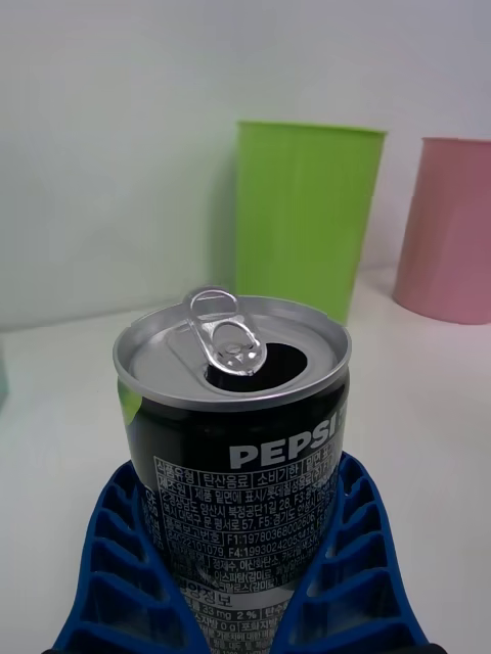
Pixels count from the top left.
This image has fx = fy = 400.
- range to point (337, 137): 36.9 cm
- camera-to-point (117, 169) distance: 43.5 cm
- depth at point (62, 458): 27.4 cm
- closer: point (34, 606) or point (69, 464): point (34, 606)
- point (45, 119) distance from viewpoint: 38.5 cm
- point (20, 169) distance from lens: 38.9 cm
- range point (337, 137) to point (69, 464): 35.2 cm
- est. distance point (62, 458) to point (34, 606): 9.9 cm
